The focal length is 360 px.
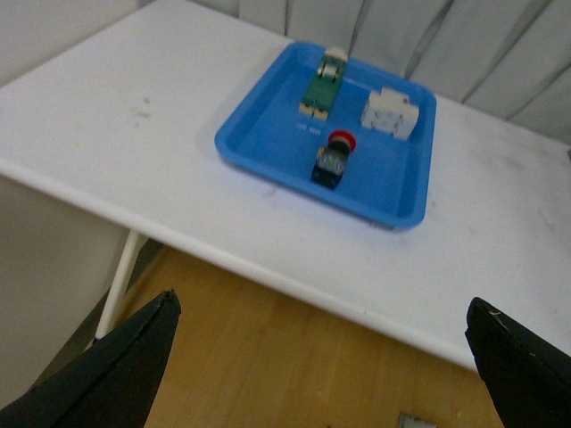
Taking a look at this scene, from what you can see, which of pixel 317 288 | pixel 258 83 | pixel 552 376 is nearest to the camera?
pixel 552 376

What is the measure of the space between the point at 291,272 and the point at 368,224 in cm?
12.0

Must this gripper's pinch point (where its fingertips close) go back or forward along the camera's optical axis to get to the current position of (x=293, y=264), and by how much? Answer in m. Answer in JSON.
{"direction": "forward", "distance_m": 0.269}

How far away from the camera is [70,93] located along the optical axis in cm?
45.6

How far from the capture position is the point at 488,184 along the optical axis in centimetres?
52.4

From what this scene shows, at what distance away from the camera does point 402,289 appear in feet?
1.253

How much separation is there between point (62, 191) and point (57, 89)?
0.175 meters

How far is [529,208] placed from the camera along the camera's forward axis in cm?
51.1

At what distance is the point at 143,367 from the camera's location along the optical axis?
82 mm

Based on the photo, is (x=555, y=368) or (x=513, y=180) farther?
(x=513, y=180)

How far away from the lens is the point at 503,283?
42.0cm

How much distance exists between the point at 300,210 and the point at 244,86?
9.45 inches

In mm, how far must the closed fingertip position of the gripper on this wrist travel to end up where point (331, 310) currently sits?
273

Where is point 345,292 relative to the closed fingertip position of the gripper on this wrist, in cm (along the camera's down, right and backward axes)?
(5.3, 5.3, -26.3)

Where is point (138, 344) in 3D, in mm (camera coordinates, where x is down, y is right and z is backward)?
(28, -32, -78)

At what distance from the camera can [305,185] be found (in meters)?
0.401

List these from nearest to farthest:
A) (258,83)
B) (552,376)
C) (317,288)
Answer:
1. (552,376)
2. (317,288)
3. (258,83)

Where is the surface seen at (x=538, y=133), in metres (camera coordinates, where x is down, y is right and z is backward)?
(-0.154, 0.454, -0.632)

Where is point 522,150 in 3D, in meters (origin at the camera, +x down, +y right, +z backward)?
(-0.117, 0.403, -0.600)

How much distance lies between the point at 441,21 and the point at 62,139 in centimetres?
55.9

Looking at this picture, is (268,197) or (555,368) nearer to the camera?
(555,368)

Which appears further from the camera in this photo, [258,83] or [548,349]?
[258,83]

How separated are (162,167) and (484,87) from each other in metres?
0.547

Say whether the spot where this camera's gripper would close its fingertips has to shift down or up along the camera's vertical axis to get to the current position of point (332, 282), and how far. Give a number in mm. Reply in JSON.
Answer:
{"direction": "down", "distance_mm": 44}

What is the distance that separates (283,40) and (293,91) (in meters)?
0.155

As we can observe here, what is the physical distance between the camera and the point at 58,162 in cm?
38.6

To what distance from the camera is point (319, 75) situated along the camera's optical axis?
0.552m
